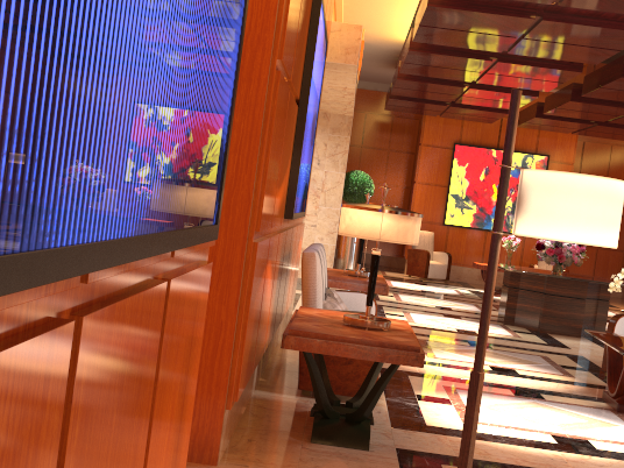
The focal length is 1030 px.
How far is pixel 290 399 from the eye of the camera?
6524 millimetres

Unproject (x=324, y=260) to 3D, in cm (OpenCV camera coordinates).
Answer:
(9, 19, 761)

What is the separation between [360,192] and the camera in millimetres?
19058

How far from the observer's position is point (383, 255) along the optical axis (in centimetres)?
2395

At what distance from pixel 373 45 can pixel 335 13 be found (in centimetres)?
660

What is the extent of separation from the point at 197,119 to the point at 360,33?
8927 millimetres

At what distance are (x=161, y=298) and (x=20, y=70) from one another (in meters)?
1.33

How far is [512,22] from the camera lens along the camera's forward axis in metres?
10.2

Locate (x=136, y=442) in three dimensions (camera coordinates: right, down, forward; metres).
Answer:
(-0.38, 0.45, 2.21)

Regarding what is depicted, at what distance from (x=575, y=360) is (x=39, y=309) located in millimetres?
9801

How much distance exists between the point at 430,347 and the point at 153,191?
8.56 meters

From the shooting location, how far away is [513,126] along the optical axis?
9.77 feet

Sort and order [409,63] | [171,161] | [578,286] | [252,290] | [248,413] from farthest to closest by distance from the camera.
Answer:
[409,63], [578,286], [248,413], [252,290], [171,161]

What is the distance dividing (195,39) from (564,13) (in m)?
8.59

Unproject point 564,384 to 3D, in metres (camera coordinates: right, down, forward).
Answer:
(2.14, 1.28, 8.79)

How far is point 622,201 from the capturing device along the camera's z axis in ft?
9.63

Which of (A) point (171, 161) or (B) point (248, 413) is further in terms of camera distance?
(B) point (248, 413)

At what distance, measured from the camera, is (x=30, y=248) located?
1.09 metres

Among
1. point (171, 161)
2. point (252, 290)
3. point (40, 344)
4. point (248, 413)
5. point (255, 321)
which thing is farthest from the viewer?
point (248, 413)

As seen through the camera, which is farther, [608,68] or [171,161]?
[608,68]

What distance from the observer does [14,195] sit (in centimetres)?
101

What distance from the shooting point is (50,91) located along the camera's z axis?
1083 millimetres

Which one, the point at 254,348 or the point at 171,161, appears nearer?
the point at 171,161
